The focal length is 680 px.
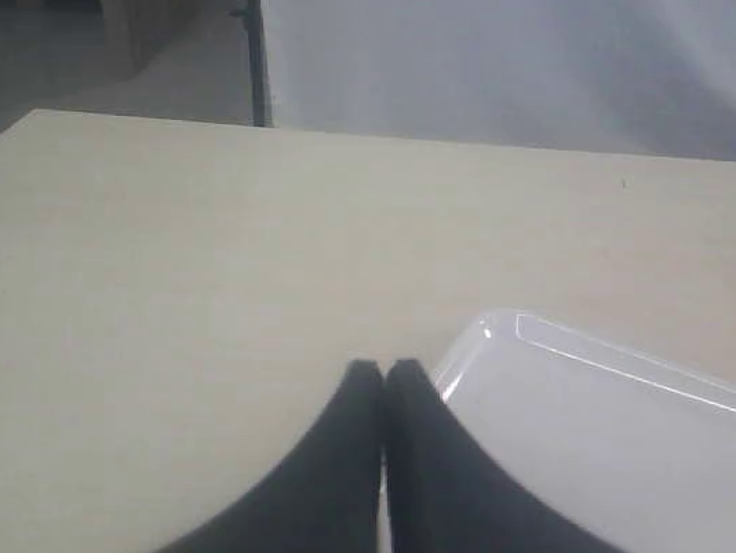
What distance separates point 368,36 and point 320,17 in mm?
65

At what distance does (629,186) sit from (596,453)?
12.77 inches

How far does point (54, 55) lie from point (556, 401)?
2.685 meters

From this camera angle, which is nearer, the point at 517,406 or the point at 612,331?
the point at 517,406

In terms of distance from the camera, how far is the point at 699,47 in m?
0.826

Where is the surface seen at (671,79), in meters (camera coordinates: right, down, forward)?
(0.389, -0.252, 0.851)

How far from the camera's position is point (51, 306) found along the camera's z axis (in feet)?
1.397

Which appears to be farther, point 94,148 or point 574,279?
point 94,148

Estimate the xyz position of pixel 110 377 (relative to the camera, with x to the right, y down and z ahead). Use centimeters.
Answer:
(-14.0, 5.5, 38.1)

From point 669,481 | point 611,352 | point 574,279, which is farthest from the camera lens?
point 574,279

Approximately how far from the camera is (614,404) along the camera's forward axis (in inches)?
14.64

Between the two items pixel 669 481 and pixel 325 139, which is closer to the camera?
pixel 669 481

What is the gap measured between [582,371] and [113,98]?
2.205 metres

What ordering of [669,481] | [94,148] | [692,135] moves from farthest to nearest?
[692,135] > [94,148] > [669,481]

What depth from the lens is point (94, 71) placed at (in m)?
2.448

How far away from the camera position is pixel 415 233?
1.679 ft

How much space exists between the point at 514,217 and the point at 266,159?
0.224 meters

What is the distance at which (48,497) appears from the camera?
320mm

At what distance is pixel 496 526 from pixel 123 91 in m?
2.493

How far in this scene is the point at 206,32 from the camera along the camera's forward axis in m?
2.916

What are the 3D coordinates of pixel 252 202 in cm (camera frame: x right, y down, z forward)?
(-9.1, -5.9, 53.8)

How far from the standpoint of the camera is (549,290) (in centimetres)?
46.1

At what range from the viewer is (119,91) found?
7.596ft
